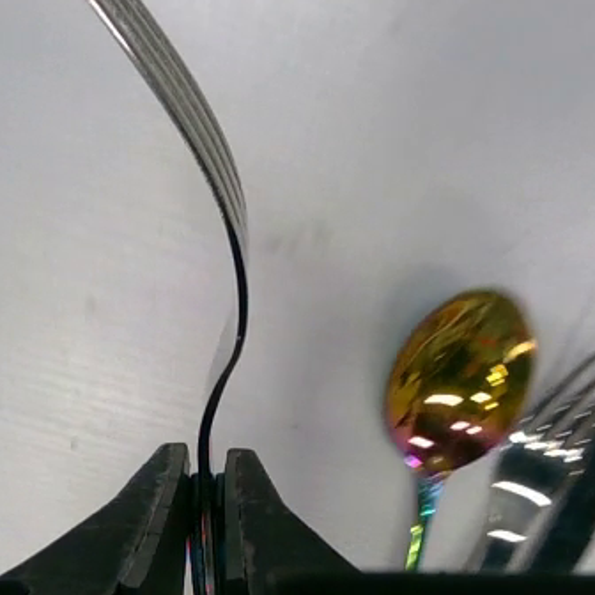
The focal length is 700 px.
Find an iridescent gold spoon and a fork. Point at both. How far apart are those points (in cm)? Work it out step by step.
Iridescent gold spoon: pixel (463, 367), depth ≈ 19.1 cm
Fork: pixel (183, 110), depth ≈ 19.5 cm
Gap in the image plane ≈ 10.6 cm
Depth gap = 19.5 - 19.1 = 0.4 cm
Distance = sqrt(gap in the image plane^2 + depth gap^2) = sqrt(10.6^2 + 0.4^2) = 10.6 cm
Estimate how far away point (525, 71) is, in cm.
19.7
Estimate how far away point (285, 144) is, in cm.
20.7
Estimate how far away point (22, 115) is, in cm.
21.0
